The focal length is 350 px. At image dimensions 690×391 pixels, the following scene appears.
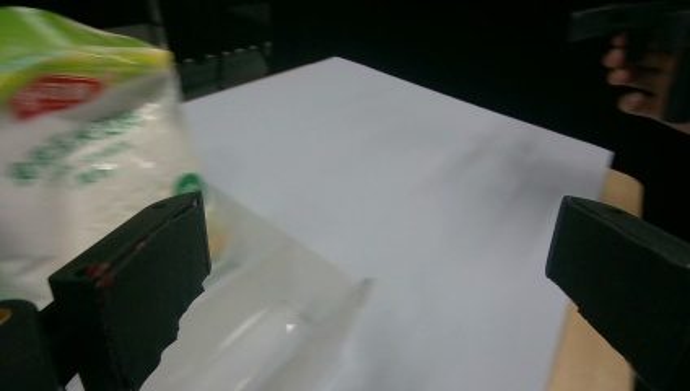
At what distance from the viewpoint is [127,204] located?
0.20 metres

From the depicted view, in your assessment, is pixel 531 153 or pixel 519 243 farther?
pixel 531 153

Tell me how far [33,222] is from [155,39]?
172.7 cm

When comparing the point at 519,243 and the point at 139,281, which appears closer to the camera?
the point at 139,281

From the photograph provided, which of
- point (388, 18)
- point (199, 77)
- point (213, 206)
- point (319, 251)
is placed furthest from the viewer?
point (199, 77)

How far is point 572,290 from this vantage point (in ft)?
0.27

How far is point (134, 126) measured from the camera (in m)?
0.20

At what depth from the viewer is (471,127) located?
0.52 m

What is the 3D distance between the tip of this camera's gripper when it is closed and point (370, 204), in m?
0.25

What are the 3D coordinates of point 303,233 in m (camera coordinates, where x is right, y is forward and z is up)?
(-0.037, 0.315, -0.034)

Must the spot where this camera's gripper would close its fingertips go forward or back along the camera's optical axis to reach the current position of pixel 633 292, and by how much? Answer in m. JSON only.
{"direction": "back", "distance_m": 0.046}

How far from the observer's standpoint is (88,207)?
184mm

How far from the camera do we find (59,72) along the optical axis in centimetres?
16.0

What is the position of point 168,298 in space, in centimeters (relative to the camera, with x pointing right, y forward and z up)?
(-3.6, 7.1, -2.1)

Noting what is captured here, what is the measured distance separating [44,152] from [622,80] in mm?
457

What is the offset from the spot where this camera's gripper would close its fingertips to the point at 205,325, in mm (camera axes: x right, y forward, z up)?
(-88, 85, -70)

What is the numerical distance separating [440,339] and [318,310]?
0.288 ft

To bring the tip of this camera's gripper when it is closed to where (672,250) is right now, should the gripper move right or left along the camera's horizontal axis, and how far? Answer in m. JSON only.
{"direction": "right", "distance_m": 0.049}

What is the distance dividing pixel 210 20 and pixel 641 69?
220.7 centimetres

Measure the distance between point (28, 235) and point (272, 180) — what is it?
0.729 ft

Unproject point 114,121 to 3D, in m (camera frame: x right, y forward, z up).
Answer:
(-0.126, 0.191, 0.041)

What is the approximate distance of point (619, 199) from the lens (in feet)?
1.45

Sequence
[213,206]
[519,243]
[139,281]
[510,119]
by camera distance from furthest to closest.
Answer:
[510,119] → [519,243] → [213,206] → [139,281]

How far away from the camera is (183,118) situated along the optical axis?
22.9 cm

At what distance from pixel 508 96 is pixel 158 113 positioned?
0.83m

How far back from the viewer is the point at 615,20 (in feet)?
1.02

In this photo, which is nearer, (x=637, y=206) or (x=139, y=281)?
(x=139, y=281)
